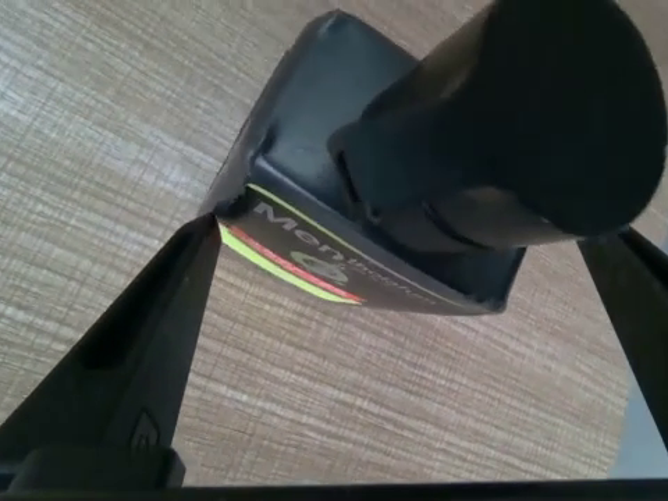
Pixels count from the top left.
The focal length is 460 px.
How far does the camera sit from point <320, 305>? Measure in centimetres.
16.9 centimetres
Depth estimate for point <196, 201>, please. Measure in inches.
6.1 inches
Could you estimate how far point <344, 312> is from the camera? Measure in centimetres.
17.2 centimetres
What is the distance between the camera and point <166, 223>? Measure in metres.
0.149 metres
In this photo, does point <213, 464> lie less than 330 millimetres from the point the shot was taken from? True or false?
True
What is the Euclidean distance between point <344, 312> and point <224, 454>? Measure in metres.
0.062 metres
